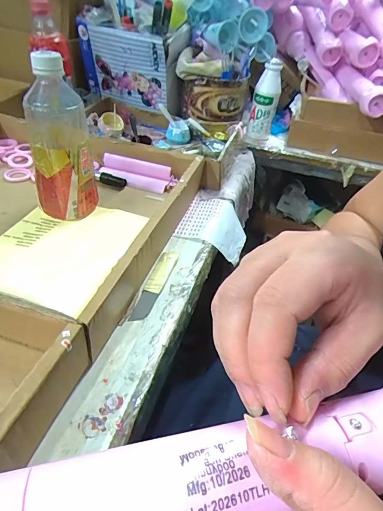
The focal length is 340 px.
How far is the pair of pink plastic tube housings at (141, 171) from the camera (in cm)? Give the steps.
Edges: (102, 166), (174, 182)
True size ~ 11.5 cm
Apparent size = sqrt((174 - 102)**2 + (182 - 166)**2) = 74 px
Distance from the camera = focal length * true size / apparent size = 340 * 11.5 / 74 = 52.8 cm
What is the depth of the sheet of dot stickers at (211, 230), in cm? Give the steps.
Edges: (185, 212), (245, 241)
True size ~ 9.6 cm
Apparent size = sqrt((245 - 185)**2 + (241 - 212)**2) = 67 px
Distance from the camera = focal length * true size / apparent size = 340 * 9.6 / 67 = 48.7 cm
